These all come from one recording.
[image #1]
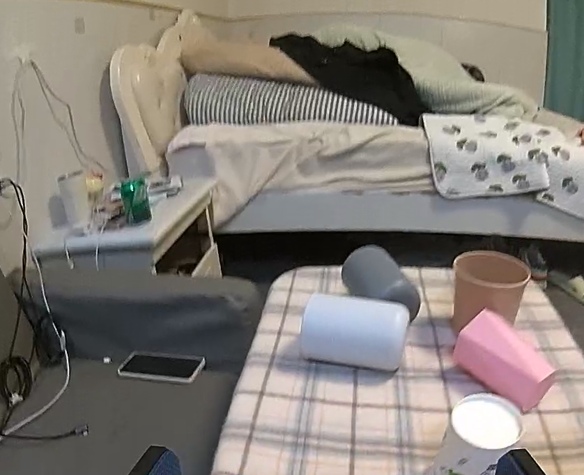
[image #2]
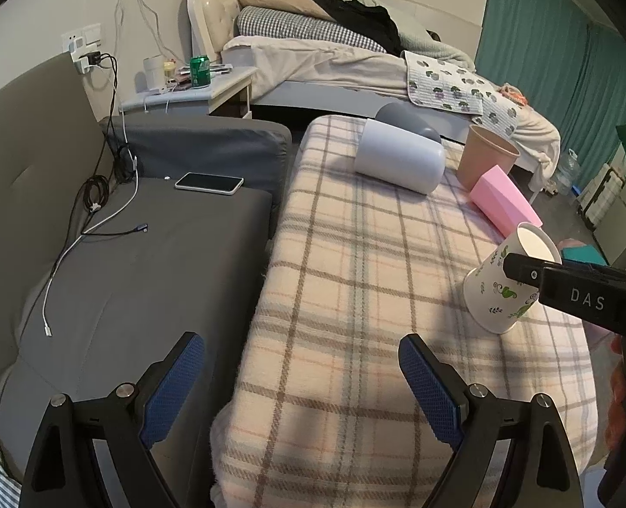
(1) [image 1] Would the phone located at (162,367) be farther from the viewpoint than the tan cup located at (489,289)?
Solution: yep
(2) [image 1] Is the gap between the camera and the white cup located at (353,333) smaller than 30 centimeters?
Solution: nope
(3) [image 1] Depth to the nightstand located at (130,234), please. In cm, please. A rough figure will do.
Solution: approx. 97 centimeters
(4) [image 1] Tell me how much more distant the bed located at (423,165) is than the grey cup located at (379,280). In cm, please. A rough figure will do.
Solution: approx. 88 centimeters
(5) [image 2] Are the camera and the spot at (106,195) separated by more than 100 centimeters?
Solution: nope
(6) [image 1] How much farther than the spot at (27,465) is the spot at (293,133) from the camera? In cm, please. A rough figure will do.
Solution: approx. 89 centimeters
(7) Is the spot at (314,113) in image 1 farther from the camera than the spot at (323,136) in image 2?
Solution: yep
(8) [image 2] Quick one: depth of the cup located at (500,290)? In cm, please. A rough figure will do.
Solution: approx. 17 centimeters
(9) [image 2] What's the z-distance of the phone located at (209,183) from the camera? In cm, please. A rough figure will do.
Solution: approx. 58 centimeters
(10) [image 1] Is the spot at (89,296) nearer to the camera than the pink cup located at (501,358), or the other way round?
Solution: the pink cup located at (501,358)
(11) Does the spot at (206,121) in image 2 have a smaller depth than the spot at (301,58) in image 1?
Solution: yep
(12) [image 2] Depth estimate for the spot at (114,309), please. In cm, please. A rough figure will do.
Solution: approx. 36 centimeters
